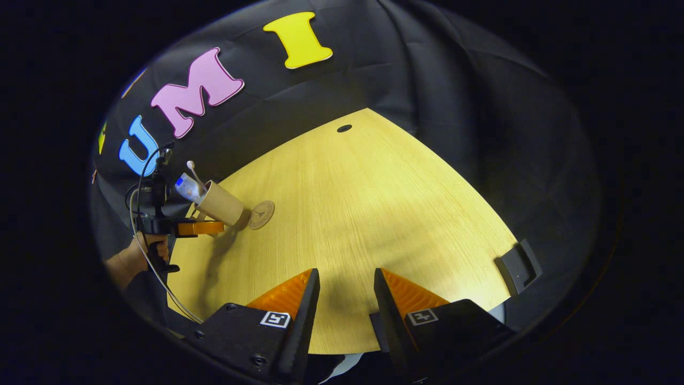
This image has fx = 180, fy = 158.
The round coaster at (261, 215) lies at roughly 37.3cm from the camera.
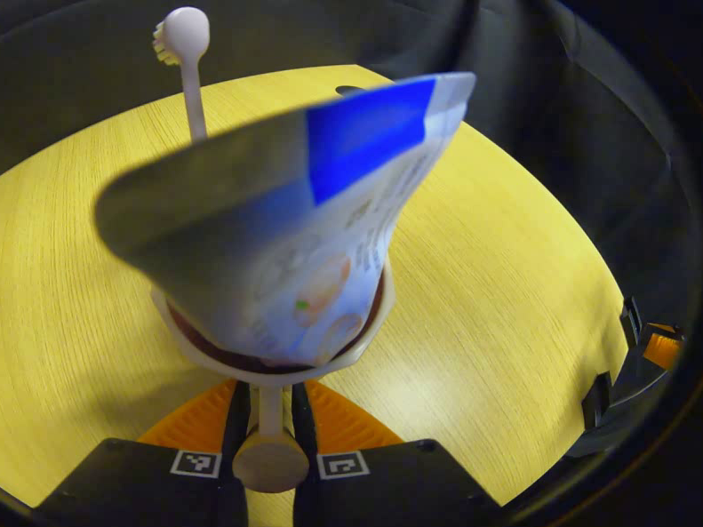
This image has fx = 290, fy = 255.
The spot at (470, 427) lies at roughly 17.6cm from the camera.
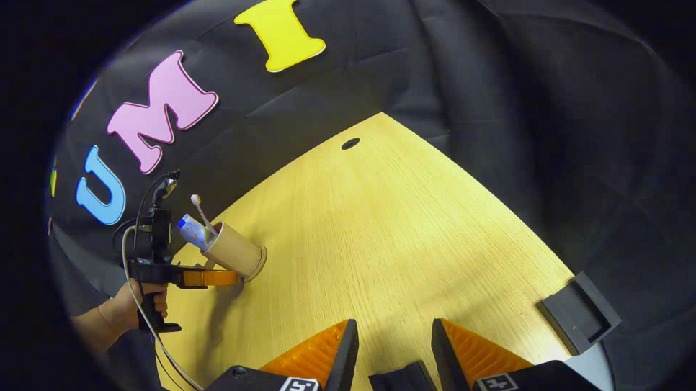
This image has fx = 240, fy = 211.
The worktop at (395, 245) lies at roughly 25.8cm from the camera.
